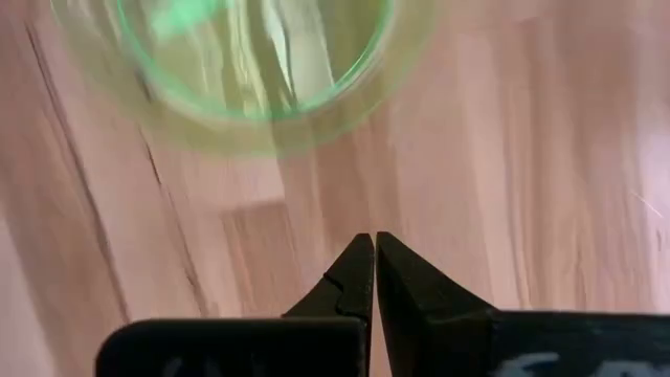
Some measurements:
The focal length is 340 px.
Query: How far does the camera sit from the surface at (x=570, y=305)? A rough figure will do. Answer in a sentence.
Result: The camera is separated from the surface at (x=570, y=305) by 16 centimetres.
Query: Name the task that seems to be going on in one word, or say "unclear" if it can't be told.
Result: Unclear
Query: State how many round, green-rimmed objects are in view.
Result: Just one
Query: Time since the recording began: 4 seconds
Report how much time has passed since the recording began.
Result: 4 seconds
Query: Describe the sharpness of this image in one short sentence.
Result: The image is blurry, especially around the round object at the top.
